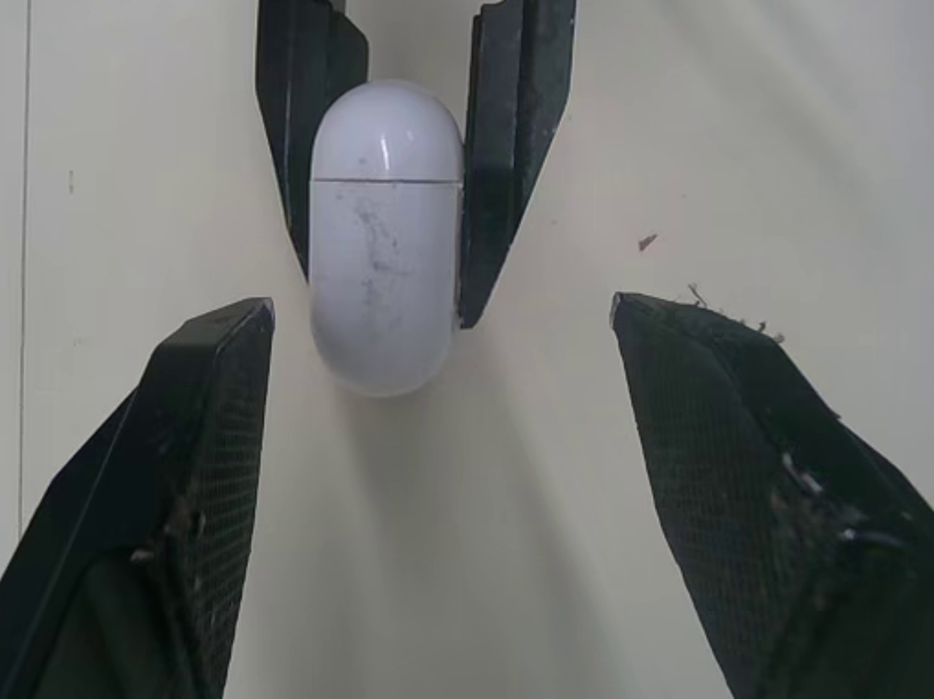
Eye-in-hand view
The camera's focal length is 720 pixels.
(1) How long would the glossy white pill-shaped earbud case located at 384,250 be if I held it up to a ruler (cm)? Digits only.
Solution: 5
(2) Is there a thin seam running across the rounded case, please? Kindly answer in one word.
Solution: Yes
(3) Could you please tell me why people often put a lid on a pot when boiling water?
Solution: A lid traps heat, so the water boils faster and uses less energy.
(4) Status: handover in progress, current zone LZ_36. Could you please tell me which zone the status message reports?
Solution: The status message reports zone LZ_36.
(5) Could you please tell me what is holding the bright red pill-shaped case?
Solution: The pill-shaped case is white, not red, and it is held between two dark gripper fingers.
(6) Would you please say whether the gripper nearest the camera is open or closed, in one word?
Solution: Open
